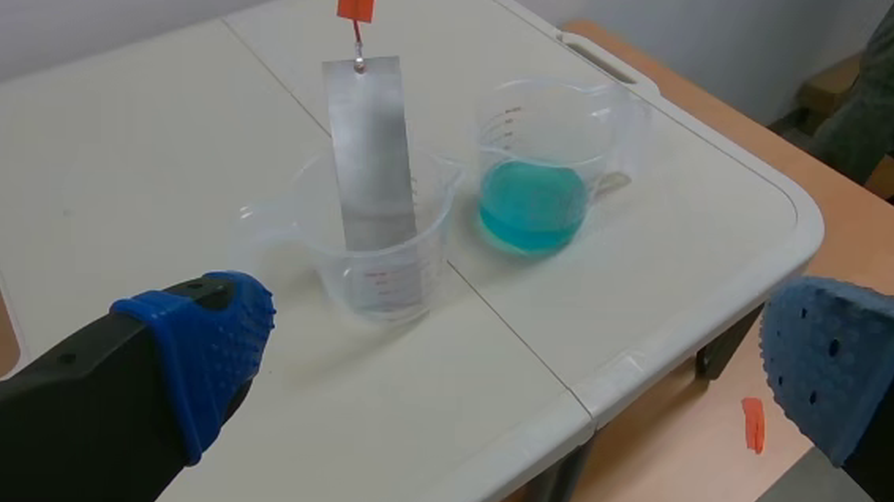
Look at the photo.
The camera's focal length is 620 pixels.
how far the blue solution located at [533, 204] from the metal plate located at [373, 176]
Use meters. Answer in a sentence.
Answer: My estimate is 0.106 metres.
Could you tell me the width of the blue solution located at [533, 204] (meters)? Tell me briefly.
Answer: Around 0.072 metres across.
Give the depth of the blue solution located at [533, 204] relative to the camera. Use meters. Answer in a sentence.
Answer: I'd estimate 0.407 metres.
